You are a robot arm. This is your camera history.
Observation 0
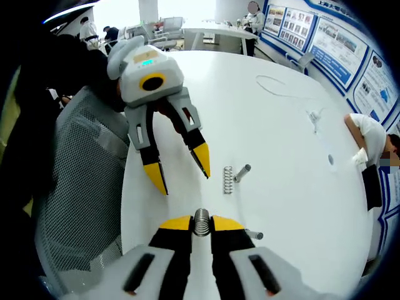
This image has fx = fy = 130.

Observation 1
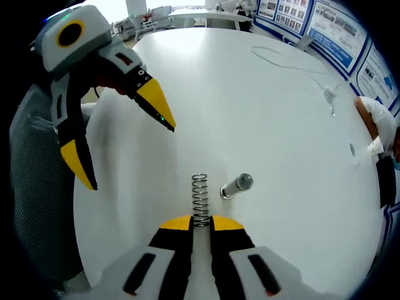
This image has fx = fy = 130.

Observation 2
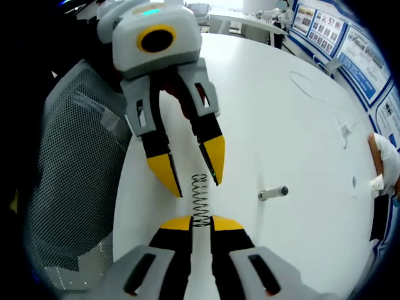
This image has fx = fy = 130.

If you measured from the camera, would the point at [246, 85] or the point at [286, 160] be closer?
the point at [286, 160]
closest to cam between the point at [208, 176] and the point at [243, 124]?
the point at [208, 176]
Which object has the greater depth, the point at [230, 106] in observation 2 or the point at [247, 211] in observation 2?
the point at [230, 106] in observation 2
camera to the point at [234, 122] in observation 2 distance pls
roughly 22.7 centimeters
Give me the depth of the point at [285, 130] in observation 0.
roughly 31.8 centimeters
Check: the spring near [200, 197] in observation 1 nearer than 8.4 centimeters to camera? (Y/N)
N
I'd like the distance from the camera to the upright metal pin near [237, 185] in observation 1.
roughly 8.5 centimeters
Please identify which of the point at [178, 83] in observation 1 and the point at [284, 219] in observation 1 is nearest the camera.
the point at [284, 219] in observation 1
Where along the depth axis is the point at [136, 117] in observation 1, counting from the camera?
roughly 17.1 centimeters
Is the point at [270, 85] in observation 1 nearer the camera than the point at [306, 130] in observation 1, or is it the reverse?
the point at [306, 130] in observation 1
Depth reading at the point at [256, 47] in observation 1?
roughly 31.5 centimeters
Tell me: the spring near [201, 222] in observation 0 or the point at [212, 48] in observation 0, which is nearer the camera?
the spring near [201, 222] in observation 0
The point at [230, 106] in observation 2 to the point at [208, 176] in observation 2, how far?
roughly 14.5 centimeters
